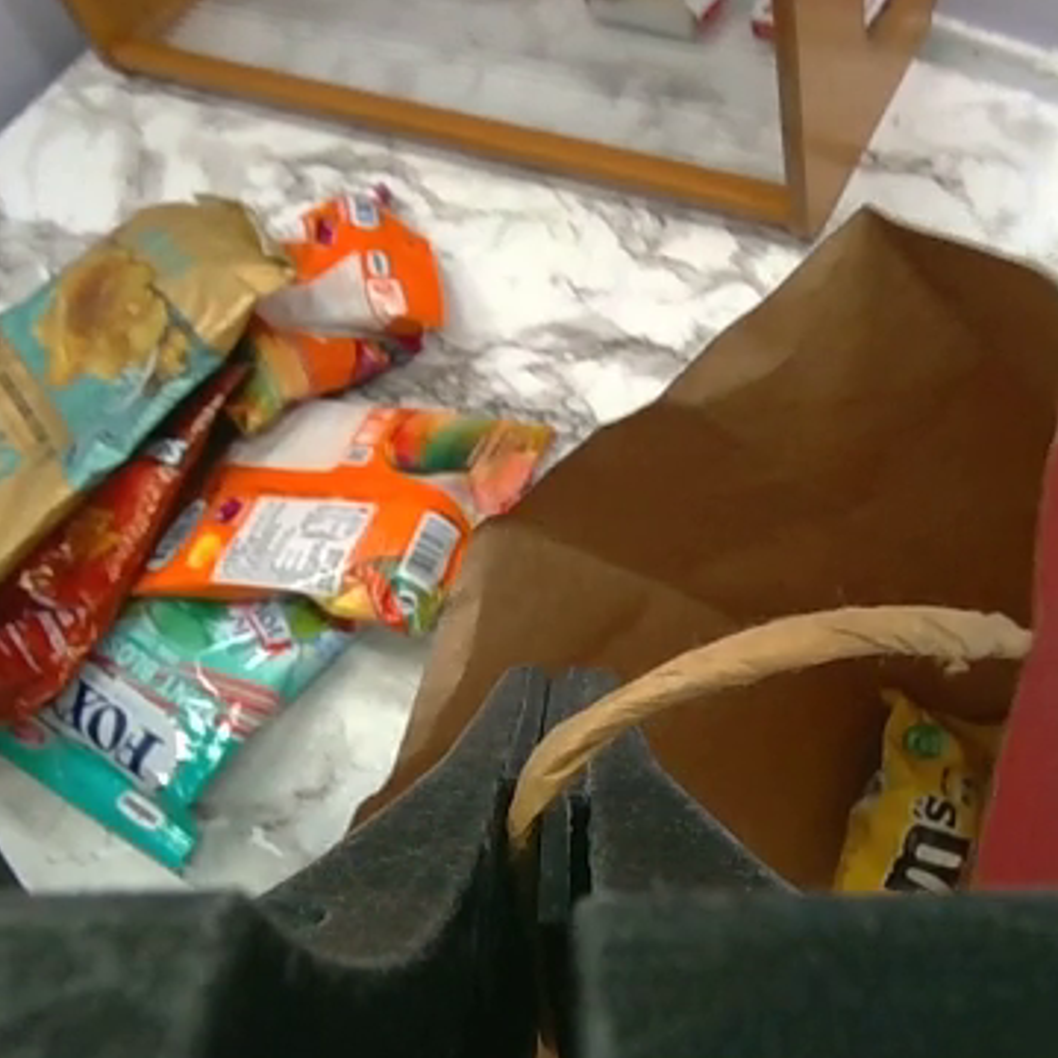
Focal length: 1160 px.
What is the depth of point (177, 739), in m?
0.48
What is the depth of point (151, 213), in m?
0.62
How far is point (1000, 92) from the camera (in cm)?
61.4
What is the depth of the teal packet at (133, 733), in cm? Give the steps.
Actual span ≈ 10.8 cm
Edges: (80, 806), (231, 602)
Span in pixels = √((231 - 80)² + (806 - 602)²) = 254 px
Depth = focal length · actual span / span in pixels = 1160 · 10.8 / 254 = 49.3 cm
